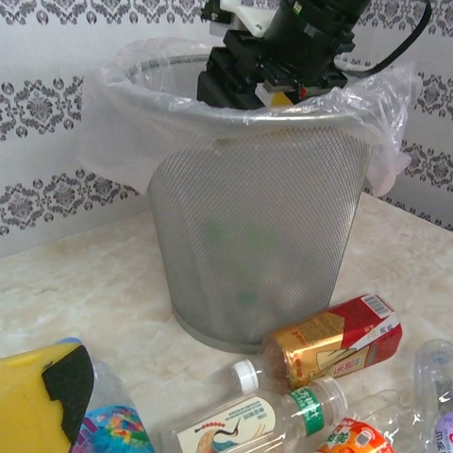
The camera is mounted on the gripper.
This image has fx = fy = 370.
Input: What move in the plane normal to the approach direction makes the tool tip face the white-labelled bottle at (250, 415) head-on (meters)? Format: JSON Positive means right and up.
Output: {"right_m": -0.019, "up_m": -0.197}
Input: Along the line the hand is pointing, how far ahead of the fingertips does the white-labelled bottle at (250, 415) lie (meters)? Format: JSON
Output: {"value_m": 0.135}
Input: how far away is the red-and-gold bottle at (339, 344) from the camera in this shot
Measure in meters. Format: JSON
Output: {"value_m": 0.367}
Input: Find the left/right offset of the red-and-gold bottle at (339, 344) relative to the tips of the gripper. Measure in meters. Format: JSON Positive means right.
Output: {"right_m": 0.064}
